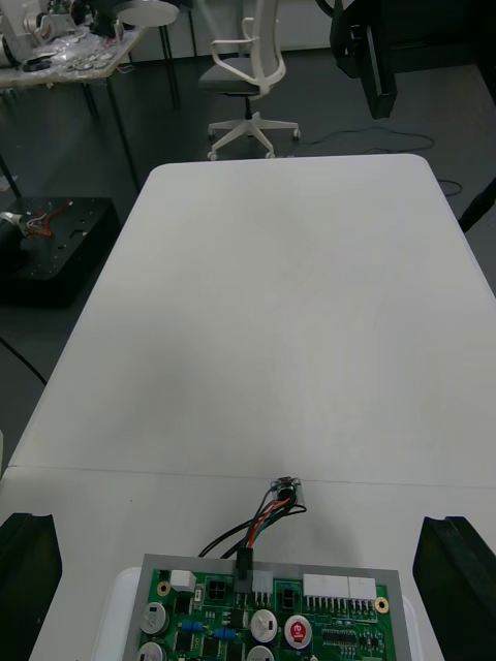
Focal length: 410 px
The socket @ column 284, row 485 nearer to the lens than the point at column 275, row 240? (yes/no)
Yes
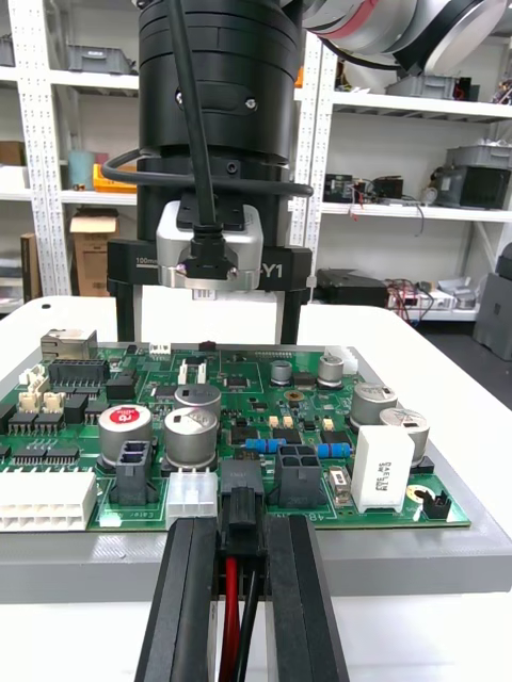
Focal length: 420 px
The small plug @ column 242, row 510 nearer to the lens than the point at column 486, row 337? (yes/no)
Yes
